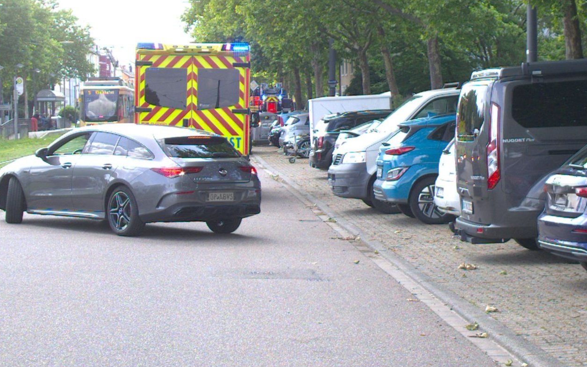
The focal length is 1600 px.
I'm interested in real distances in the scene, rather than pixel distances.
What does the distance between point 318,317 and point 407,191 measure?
10217mm

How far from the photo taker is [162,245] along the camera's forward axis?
763 inches

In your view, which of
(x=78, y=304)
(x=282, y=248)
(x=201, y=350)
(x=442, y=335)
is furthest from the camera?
(x=282, y=248)

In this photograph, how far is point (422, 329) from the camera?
1199 centimetres

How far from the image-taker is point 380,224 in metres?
23.2

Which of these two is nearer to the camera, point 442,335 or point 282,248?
point 442,335

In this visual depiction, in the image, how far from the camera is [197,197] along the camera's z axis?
20.0 meters

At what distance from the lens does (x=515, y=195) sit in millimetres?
16243

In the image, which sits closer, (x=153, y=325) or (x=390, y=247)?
(x=153, y=325)

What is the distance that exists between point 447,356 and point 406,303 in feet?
10.1

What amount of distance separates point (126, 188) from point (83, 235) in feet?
2.86

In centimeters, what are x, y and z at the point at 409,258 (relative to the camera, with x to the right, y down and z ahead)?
(130, 83, 1790)

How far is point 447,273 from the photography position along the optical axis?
635 inches

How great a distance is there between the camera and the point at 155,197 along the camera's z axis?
2024cm

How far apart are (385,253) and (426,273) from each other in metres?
2.44

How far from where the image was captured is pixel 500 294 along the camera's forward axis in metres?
14.0

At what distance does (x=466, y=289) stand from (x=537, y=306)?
63.0 inches

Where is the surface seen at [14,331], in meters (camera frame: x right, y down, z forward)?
(-1.98, 1.05, 11.35)

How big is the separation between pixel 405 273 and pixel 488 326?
4608mm

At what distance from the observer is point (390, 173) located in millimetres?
23459

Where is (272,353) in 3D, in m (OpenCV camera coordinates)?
(-0.14, 1.11, 10.56)

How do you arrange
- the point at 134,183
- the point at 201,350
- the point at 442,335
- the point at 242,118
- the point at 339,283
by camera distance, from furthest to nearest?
the point at 242,118 > the point at 134,183 > the point at 339,283 > the point at 442,335 > the point at 201,350

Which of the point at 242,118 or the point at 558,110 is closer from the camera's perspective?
the point at 558,110
